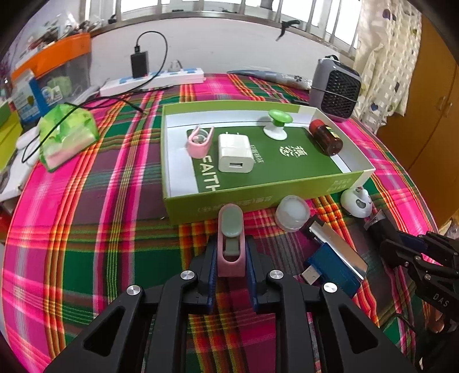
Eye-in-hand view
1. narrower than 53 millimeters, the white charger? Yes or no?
yes
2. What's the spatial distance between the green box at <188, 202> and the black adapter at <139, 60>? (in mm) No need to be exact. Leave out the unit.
388
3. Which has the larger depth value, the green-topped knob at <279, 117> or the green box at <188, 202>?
green-topped knob
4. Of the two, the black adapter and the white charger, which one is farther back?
black adapter
